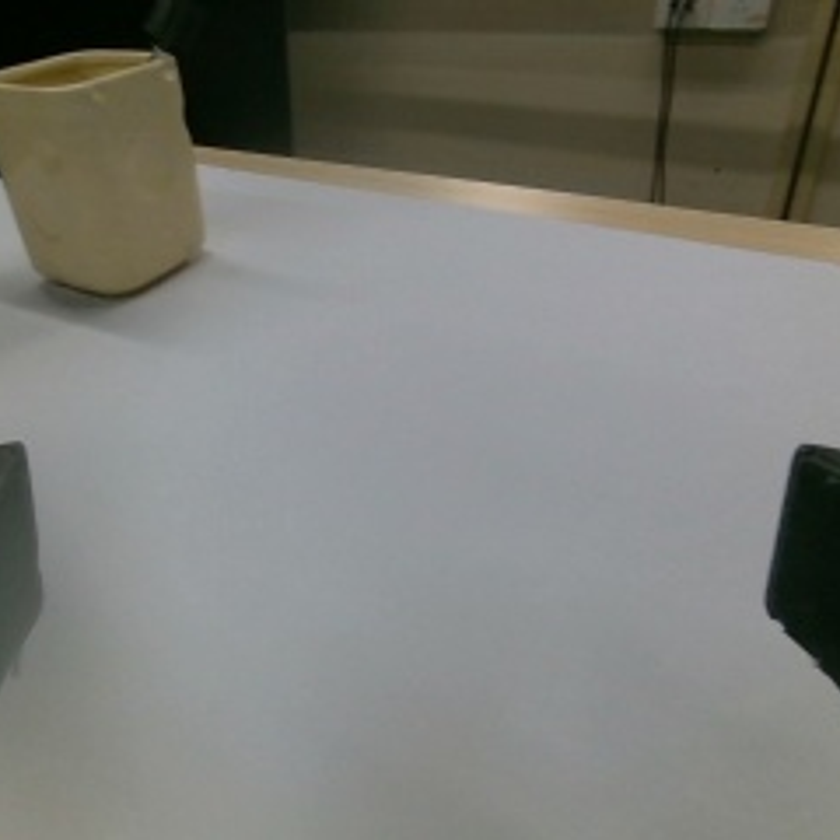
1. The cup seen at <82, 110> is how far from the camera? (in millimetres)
348mm
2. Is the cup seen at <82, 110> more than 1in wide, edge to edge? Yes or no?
yes
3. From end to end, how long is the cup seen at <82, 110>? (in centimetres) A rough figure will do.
14cm
